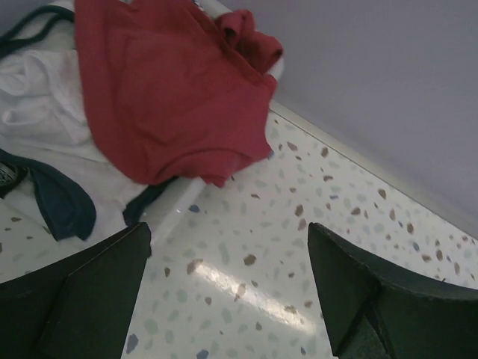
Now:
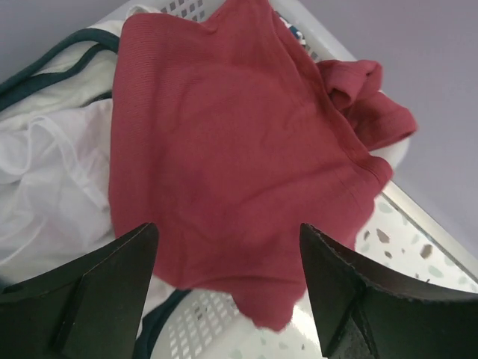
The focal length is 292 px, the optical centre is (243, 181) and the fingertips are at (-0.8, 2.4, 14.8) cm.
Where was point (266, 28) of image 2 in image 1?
[174, 3]
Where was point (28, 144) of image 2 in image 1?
[25, 71]
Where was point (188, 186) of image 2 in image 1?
[141, 107]
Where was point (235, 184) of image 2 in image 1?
[173, 105]
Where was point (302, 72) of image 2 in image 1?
[205, 29]
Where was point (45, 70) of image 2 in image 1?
[18, 37]
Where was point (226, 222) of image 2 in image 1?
[172, 129]
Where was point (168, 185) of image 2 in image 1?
[126, 106]
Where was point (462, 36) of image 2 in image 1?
out of view
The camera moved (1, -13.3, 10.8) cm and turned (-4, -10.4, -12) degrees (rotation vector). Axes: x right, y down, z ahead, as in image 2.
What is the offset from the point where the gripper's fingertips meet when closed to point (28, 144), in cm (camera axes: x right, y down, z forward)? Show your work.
Match in image 1: (25, 71)
Lens distortion: small
Corrected for the turn = (25, 71) rotated by (4, 10.4, 12) degrees = (119, 25)
Shift in y = 25 − 144 = -119 px
Pixels from centre = 25 − 181 = -156 px
Depth = (focal length × move down − pixels from centre × move ahead) ÷ shift = (292 × (-13.3) − (-156) × 10.8) ÷ (-119) = (-3883.6 − (-1684.8)) ÷ (-119) = -2198.8 ÷ (-119) = 18.5 cm
Right of the camera ≈ -13.8 cm
Down from the camera ≈ -2.4 cm
From the fingertips = (right, down, depth) − fingertips = (-13.8, -2.4, 18.5) − (-0.8, 2.4, 14.8) = (-13.0, -4.8, 3.7) cm
Between the fingers? no
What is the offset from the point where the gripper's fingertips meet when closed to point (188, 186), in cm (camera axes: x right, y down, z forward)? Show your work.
Match in image 1: (141, 107)
Lens distortion: small
Corrected for the turn = (141, 107) rotated by (4, 10.4, 12) degrees = (215, 75)
Shift in y = 75 − 186 = -111 px
Pixels from centre = 75 − 181 = -106 px
Depth = (focal length × move down − pixels from centre × move ahead) ÷ shift = (292 × (-13.3) − (-106) × 10.8) ÷ (-111) = (-3883.6 − (-1144.8)) ÷ (-111) = -2738.8 ÷ (-111) = 24.7 cm
Right of the camera = (x − centre x) × depth ÷ focal length = (188 − 243) × 24.7 ÷ 292 = -4.7 cm
Down from the camera = (y − centre y) × depth ÷ focal length = (186 − 181) × 24.7 ÷ 292 = 0.4 cm
From the fingertips = (right, down, depth) − fingertips = (-4.7, 0.4, 24.7) − (-0.8, 2.4, 14.8) = (-3.9, -2.0, 9.9) cm
Between the fingers? no
